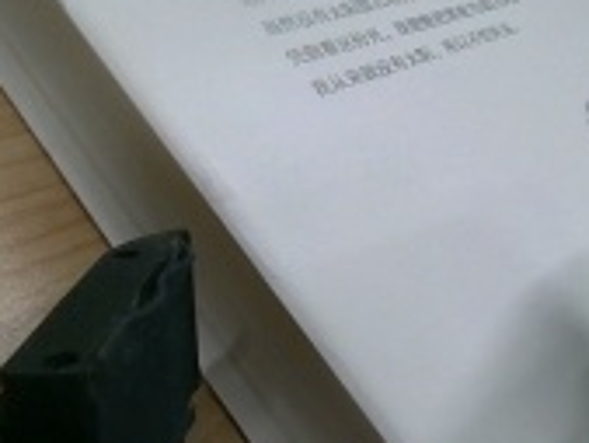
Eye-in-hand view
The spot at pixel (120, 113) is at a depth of 10.4 cm.
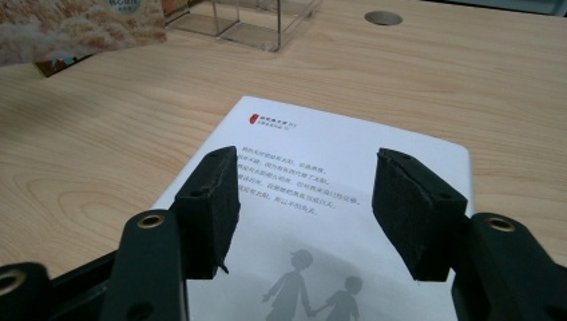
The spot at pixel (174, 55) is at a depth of 32.3 cm.
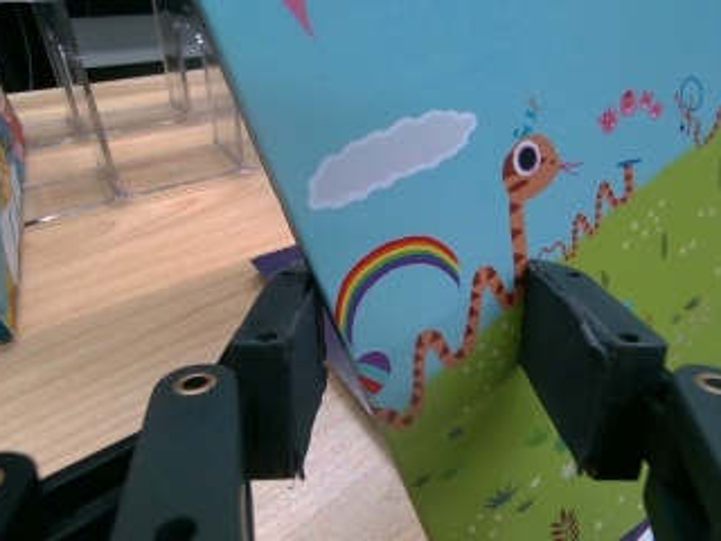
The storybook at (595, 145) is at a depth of 9.1 cm.
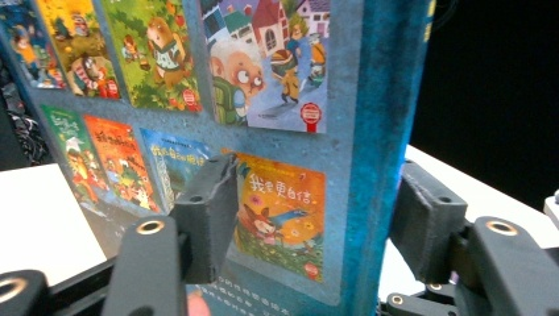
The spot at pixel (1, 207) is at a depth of 37.5 cm.
